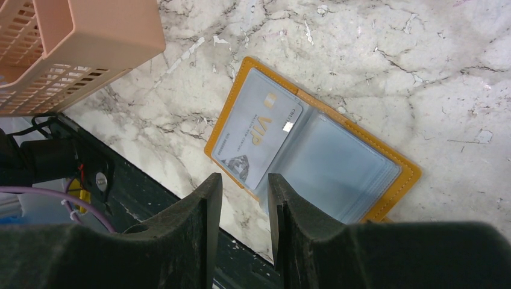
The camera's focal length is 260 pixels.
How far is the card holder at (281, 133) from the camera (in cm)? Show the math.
Physical size ≈ 15.6 cm
Opposite edges: (223, 109), (384, 216)
Apparent size = √((384 - 223)² + (216 - 109)²) = 193 px
Distance from the camera = focal length × physical size / apparent size = 260 × 15.6 / 193 = 21.0 cm
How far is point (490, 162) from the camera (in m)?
0.15
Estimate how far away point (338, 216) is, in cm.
18.5
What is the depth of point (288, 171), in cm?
20.3
